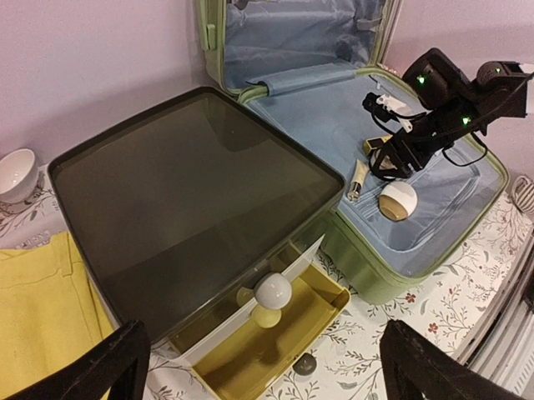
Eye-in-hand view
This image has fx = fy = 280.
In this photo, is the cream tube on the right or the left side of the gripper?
right

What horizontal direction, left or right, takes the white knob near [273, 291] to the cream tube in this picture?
right

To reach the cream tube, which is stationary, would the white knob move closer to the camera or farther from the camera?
farther

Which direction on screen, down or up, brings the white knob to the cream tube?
up

